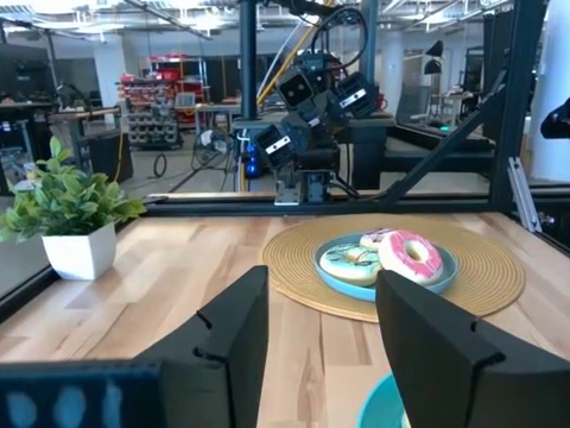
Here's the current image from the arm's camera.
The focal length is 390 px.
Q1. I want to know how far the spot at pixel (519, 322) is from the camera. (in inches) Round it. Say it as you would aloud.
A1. Fourteen inches.

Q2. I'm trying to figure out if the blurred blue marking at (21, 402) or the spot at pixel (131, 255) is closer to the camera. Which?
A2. The blurred blue marking at (21, 402).

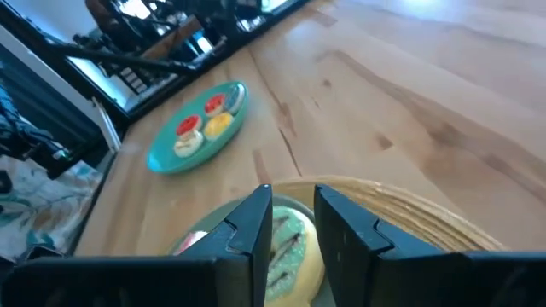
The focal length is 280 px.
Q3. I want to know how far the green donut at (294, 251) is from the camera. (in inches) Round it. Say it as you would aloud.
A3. Seven inches.

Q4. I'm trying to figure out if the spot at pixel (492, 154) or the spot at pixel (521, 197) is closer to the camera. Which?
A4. The spot at pixel (521, 197).

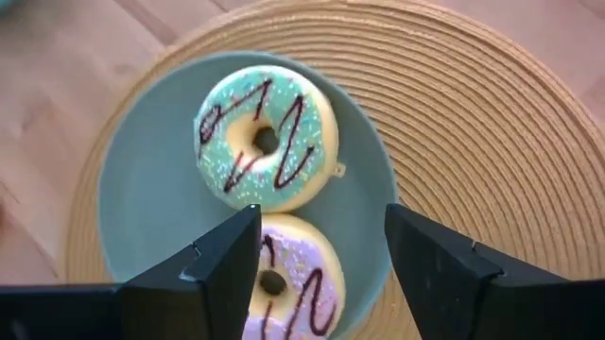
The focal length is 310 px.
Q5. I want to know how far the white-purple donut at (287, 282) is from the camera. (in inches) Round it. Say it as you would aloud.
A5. Six inches.

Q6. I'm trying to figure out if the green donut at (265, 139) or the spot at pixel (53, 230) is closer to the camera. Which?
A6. The green donut at (265, 139).

